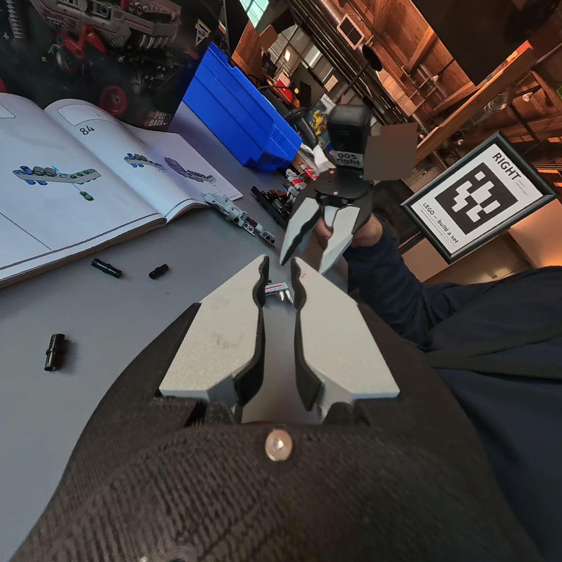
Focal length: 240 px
Q: In this picture, how far from the camera is the spot at (153, 65), in cm? A rough figure will do.
A: About 24 cm.
Q: In this picture, how far from the camera is the spot at (524, 275), in cm? A rough figure will do.
A: About 36 cm.
Q: Has the spot at (43, 481) got more than 20 cm of space between it and the camera? (Y/N)
A: N.
Q: Measure the straight-line distance from the spot at (540, 212) to the spot at (559, 353). I need it in cm. A rough figure will do.
A: About 612 cm.
Q: How far does the camera sit from the spot at (57, 236), in cm? A rough figure will do.
A: About 14 cm.
Q: Work out how far the spot at (527, 291) is from the camera's viewpoint. I need it in cm. A rough figure will do.
A: About 33 cm.
Q: Camera-wise, the spot at (559, 353) or the spot at (540, 212), which is closer?
A: The spot at (559, 353).
